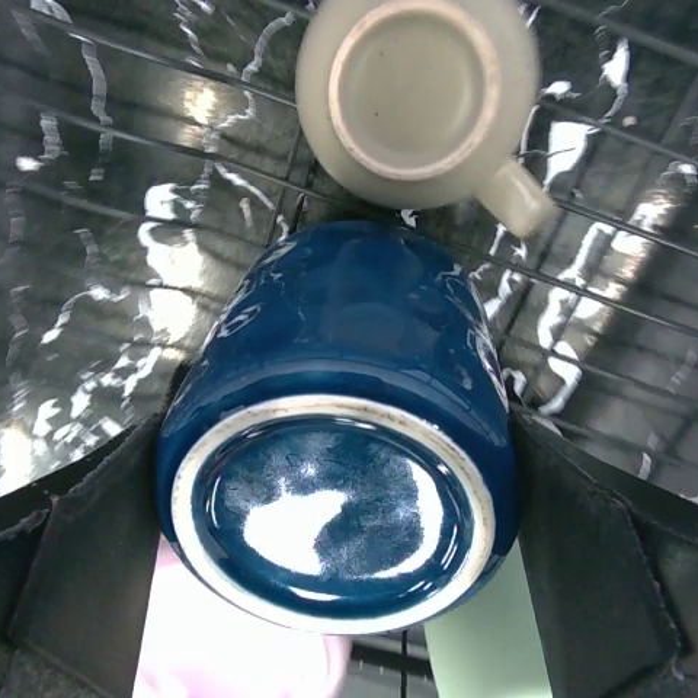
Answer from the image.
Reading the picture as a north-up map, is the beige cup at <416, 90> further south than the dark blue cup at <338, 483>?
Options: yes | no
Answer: no
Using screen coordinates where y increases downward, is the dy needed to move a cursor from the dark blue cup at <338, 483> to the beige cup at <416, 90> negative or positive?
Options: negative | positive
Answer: negative
